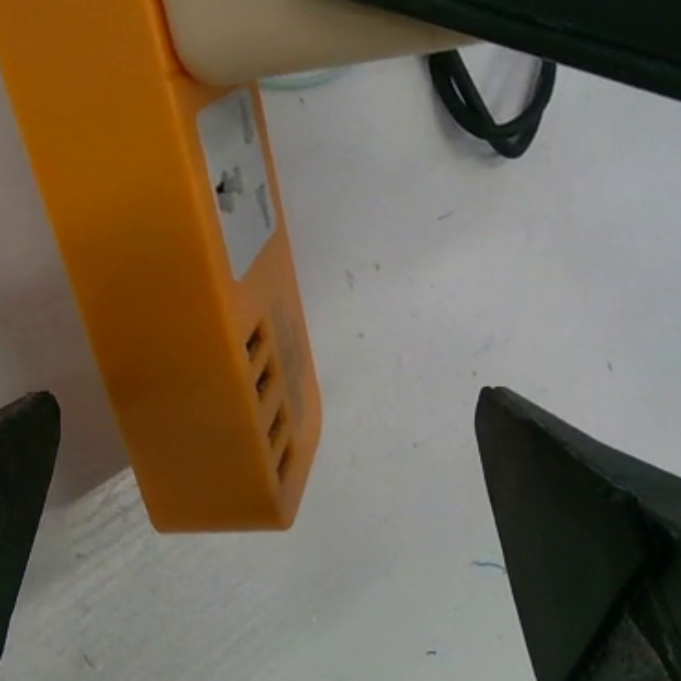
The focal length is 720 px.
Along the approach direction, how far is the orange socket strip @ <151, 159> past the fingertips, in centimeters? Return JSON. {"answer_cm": 1.4}
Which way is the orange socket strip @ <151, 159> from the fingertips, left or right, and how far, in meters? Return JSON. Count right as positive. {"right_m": -0.018}
